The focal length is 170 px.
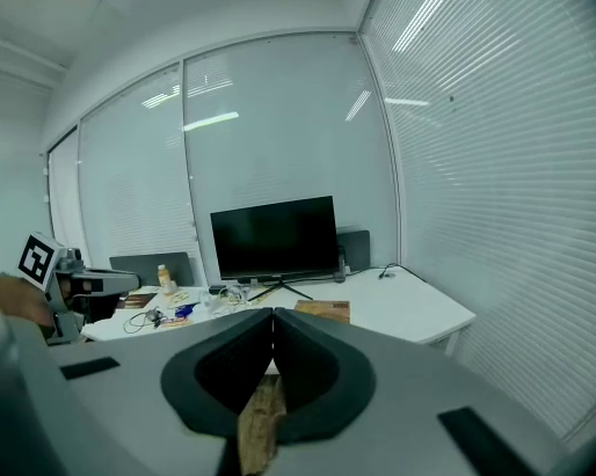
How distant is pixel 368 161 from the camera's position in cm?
94.1

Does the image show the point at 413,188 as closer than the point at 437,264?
No

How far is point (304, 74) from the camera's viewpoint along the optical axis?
0.817 m

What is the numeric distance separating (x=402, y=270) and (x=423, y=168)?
0.570 m

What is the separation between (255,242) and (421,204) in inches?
34.29

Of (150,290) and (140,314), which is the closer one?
(140,314)

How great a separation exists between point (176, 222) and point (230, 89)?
0.909 metres

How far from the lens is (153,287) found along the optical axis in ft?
3.194

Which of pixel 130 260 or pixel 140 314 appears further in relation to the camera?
pixel 130 260

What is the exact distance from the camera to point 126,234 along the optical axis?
0.945 m

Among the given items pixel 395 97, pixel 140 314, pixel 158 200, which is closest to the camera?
pixel 140 314

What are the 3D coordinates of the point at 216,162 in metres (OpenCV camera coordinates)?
(-0.471, -0.441, 0.898)

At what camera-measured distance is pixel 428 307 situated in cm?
62.4

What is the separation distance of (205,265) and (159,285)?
0.410m

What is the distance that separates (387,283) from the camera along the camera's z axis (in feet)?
2.855

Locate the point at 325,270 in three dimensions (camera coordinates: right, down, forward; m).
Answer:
(0.133, 0.158, 0.852)

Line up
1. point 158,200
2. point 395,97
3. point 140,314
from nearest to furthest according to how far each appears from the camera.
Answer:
point 140,314
point 395,97
point 158,200

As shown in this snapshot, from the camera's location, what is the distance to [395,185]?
970 mm

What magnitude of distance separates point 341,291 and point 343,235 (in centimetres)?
30.2

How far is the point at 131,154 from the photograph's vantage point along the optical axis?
838 mm

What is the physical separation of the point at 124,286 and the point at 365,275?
1.047 metres

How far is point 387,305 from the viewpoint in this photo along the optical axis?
27.49 inches

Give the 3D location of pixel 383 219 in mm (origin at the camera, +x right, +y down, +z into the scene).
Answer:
(511, -106, 1011)
